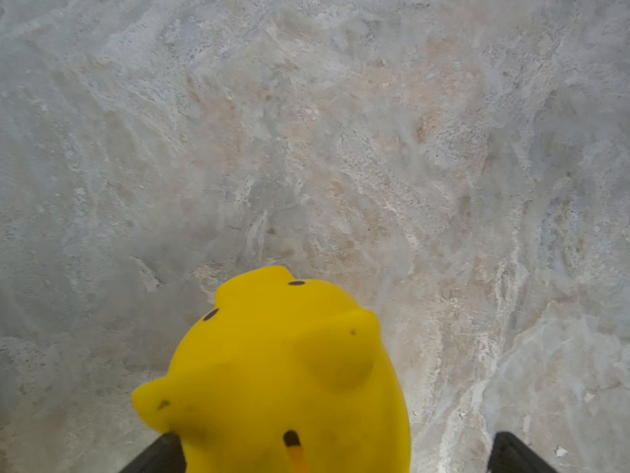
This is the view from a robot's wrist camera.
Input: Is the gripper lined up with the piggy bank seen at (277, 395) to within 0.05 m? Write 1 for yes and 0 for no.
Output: 1
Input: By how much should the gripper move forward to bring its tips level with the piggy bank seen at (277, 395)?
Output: 0.01 m
